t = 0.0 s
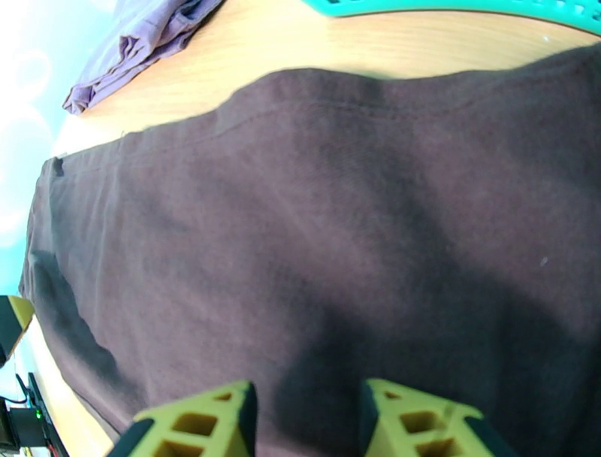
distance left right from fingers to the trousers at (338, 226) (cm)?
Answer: 0.8 centimetres right
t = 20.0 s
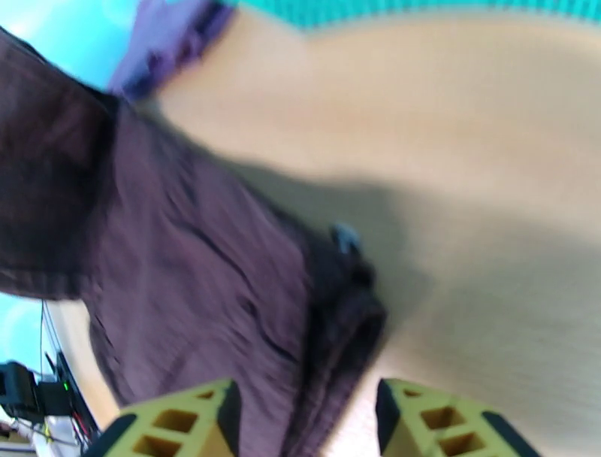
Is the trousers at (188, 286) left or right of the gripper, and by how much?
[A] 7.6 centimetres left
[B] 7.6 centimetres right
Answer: [A] 7.6 centimetres left
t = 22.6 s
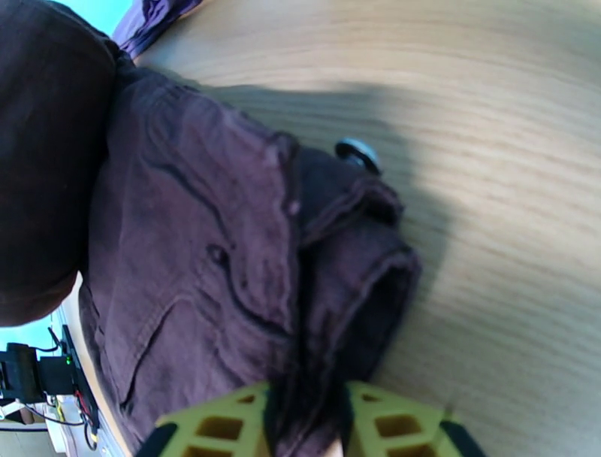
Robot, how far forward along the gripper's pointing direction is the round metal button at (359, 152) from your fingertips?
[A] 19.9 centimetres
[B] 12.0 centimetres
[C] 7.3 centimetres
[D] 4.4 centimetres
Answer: [D] 4.4 centimetres
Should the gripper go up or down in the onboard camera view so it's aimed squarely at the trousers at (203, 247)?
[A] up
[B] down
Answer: [A] up
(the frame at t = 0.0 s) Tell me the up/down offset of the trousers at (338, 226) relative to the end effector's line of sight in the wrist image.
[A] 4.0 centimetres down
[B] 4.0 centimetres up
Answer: [B] 4.0 centimetres up
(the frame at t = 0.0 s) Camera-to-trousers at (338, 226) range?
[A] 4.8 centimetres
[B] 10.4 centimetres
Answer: [B] 10.4 centimetres
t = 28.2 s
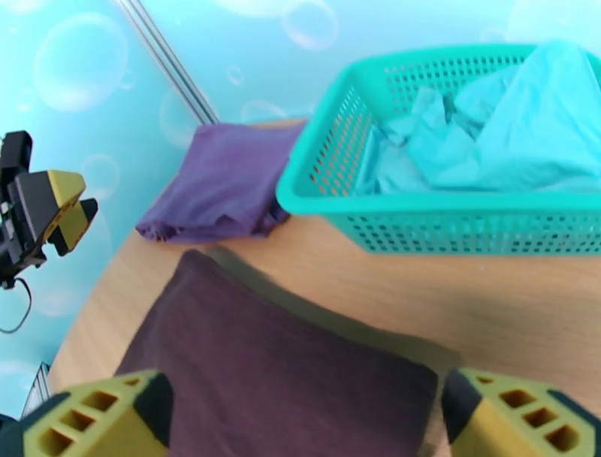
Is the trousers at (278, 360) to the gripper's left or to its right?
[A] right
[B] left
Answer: [B] left
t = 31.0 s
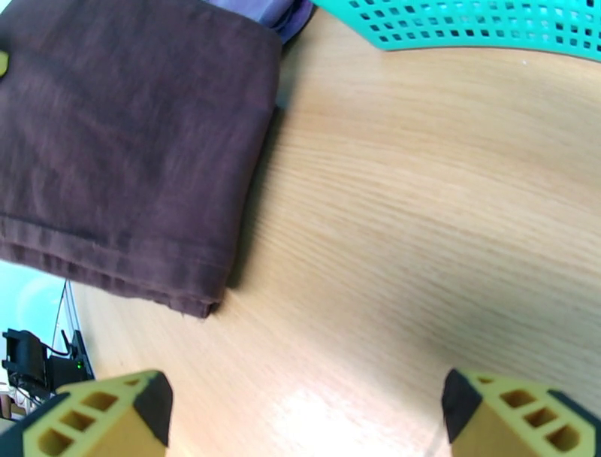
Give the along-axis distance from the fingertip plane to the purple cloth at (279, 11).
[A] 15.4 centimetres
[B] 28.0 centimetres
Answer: [B] 28.0 centimetres
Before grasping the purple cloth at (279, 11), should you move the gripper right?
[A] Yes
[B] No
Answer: [B] No
